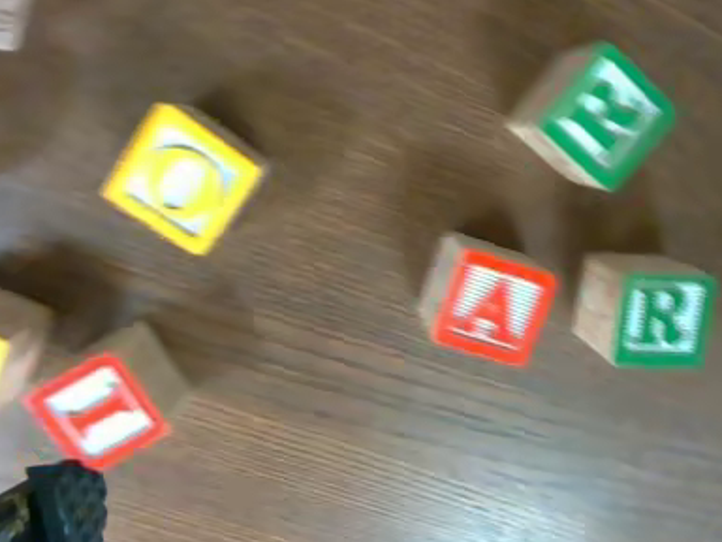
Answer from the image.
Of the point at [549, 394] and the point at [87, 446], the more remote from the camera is the point at [549, 394].
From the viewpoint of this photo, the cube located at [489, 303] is 0.179 metres away.
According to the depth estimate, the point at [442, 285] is 0.186 metres from the camera.
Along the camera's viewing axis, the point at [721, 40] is 0.192 metres out.
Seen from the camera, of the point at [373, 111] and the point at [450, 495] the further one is the point at [450, 495].
